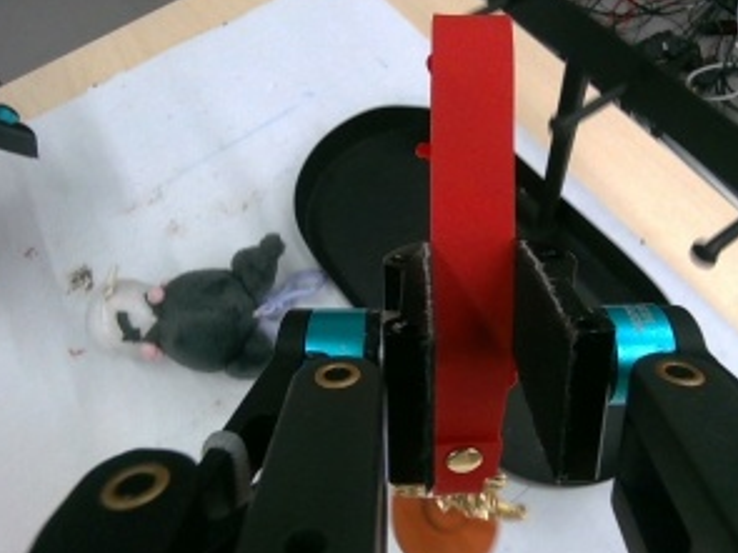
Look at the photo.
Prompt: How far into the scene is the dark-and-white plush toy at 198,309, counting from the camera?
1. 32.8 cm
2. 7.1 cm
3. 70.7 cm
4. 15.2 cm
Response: 1

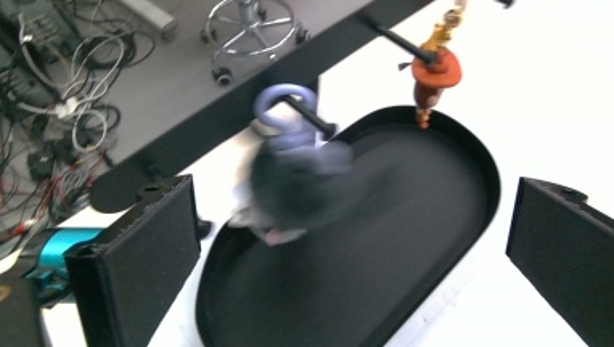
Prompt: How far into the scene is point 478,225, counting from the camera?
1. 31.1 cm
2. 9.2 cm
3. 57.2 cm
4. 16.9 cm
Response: 1

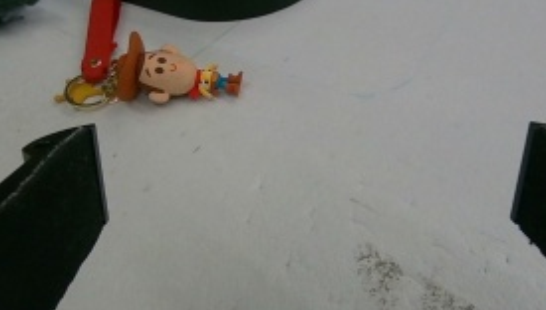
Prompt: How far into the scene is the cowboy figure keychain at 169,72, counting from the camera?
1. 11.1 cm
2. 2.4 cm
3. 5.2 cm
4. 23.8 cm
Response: 4

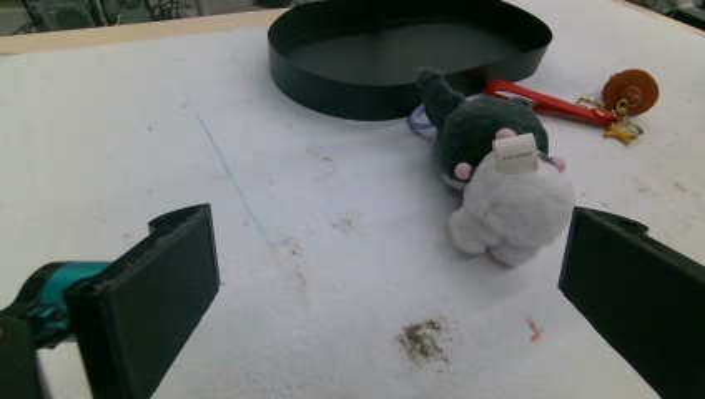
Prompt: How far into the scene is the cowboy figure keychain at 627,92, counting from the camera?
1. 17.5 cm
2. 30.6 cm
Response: 2

